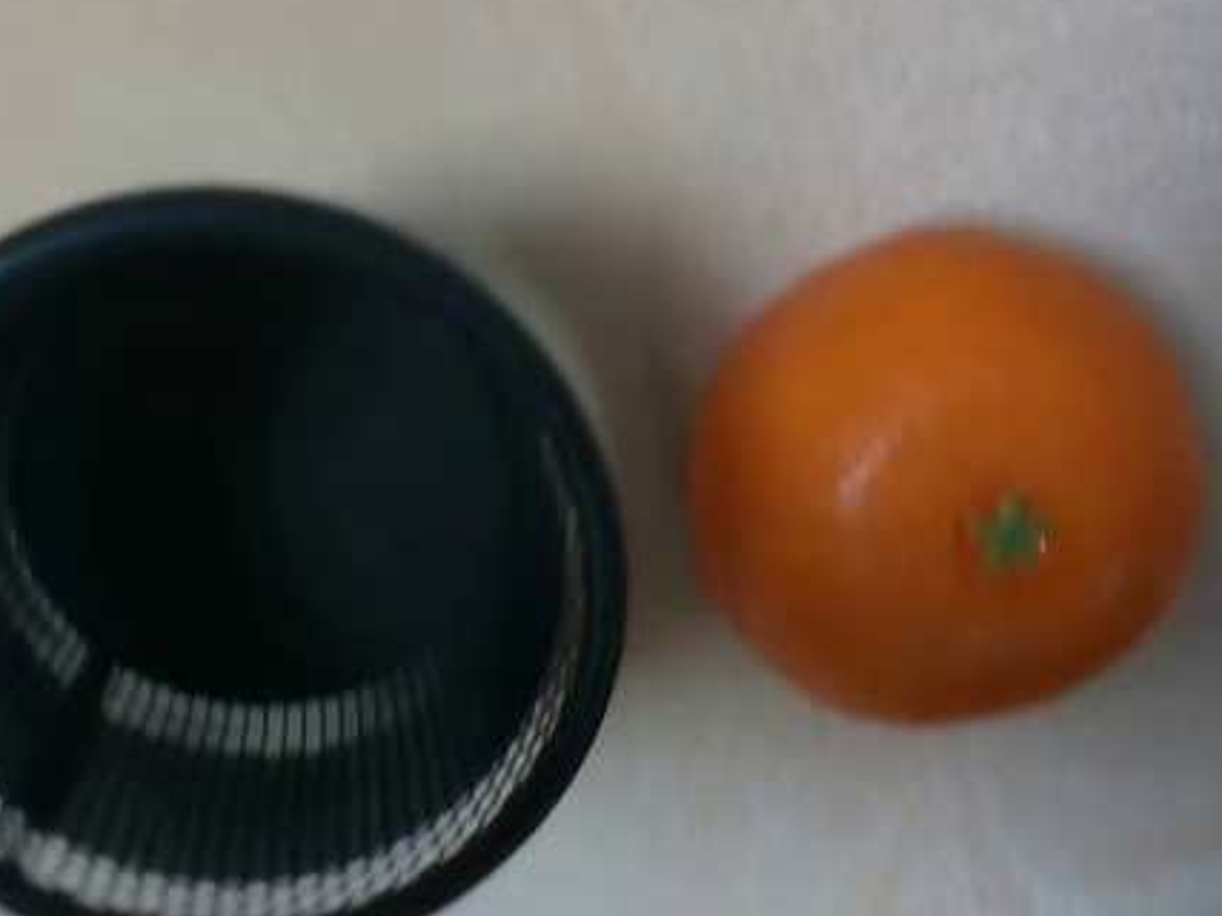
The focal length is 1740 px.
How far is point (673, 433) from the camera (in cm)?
28.3
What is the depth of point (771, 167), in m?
0.275
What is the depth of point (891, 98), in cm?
27.5
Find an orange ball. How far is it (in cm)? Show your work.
Position in the image: (948, 453)
Opposite edges: (733, 622), (1159, 337)
Size in pixels = sqrt((1159 - 733)**2 + (622 - 337)**2) = 513 px
Physical size ~ 7.1 cm
Distance from the camera = focal length * physical size / size in pixels = 1740 * 7.1 / 513 = 24.1 cm
